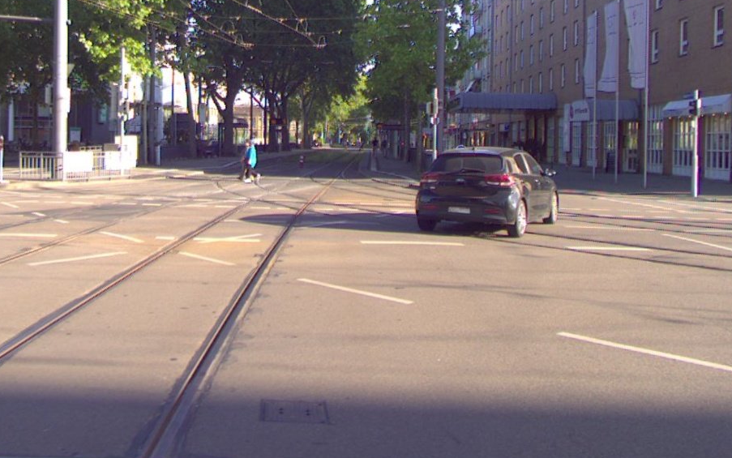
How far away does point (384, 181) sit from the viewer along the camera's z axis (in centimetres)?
2789

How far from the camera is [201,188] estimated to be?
21997mm

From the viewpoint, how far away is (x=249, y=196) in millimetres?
19228

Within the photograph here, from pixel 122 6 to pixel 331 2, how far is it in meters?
21.4

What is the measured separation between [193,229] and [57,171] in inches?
617

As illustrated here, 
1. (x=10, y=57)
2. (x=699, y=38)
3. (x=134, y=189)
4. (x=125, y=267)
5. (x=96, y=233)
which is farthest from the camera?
(x=10, y=57)

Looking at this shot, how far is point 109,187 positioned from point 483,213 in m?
11.8

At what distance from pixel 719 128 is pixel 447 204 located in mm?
30489

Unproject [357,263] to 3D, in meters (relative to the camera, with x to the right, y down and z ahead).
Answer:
(-0.13, 0.38, 9.45)

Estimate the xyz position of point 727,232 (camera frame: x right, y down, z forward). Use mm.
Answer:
(5833, -9, 14723)

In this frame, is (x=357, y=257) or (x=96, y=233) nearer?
(x=357, y=257)

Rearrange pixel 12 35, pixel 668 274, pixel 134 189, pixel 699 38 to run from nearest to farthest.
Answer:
pixel 668 274
pixel 134 189
pixel 699 38
pixel 12 35

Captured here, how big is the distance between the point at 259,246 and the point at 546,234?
5035 millimetres

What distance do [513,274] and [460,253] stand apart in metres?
1.49

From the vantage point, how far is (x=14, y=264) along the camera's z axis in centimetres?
826

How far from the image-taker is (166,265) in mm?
8690

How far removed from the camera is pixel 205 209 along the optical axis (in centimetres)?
1538

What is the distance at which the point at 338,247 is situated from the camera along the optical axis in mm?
10889

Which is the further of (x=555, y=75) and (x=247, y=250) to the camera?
(x=555, y=75)

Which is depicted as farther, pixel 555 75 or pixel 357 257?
pixel 555 75

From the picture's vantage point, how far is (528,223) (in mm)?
14724

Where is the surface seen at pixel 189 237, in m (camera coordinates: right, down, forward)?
(-2.50, 0.13, 11.23)

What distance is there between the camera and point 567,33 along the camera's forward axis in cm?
6582
